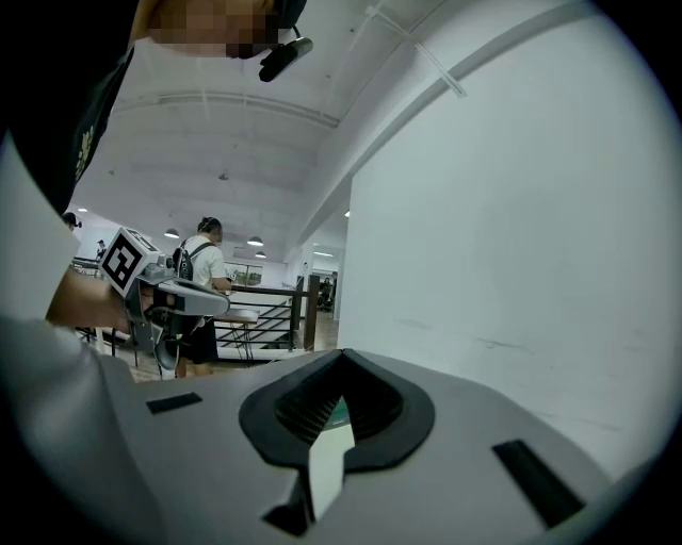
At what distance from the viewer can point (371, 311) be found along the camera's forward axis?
2.819 ft

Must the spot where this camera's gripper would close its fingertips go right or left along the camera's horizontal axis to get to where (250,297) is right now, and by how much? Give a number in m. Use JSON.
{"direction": "left", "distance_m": 1.337}

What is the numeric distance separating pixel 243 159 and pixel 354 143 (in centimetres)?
305.3

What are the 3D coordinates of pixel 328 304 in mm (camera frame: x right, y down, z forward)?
(-431, 990, 4713)

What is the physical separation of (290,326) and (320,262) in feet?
8.221

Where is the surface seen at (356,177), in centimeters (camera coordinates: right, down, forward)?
(11.4, -81.4, 126.2)

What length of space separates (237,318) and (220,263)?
612 millimetres

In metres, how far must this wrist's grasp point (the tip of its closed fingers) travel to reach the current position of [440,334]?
0.525

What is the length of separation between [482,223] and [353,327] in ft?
2.889

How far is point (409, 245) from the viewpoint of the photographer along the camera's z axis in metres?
0.664

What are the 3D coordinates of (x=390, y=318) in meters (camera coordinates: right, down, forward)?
(0.220, 0.219, 0.715)

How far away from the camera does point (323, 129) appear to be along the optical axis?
2.159 metres

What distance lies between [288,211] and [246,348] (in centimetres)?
449.4

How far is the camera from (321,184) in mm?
2219

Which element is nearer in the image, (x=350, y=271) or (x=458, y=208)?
(x=458, y=208)

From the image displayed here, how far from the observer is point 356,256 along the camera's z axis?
3.603 feet

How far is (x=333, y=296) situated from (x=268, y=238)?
119.66 inches

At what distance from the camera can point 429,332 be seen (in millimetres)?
515

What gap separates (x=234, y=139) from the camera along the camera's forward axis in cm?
224.0

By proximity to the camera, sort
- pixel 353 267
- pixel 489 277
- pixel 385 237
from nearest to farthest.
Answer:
pixel 489 277 → pixel 385 237 → pixel 353 267

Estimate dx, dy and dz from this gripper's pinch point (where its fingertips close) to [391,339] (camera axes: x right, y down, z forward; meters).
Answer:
(0.228, 0.255, 0.580)

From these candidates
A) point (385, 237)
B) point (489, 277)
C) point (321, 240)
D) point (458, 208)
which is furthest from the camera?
point (321, 240)

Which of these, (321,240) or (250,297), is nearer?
(250,297)

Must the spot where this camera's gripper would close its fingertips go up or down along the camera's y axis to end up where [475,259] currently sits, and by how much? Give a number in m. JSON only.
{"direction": "up", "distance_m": 0.091}

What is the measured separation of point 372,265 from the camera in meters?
0.908

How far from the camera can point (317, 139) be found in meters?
2.404

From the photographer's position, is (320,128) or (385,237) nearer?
(385,237)
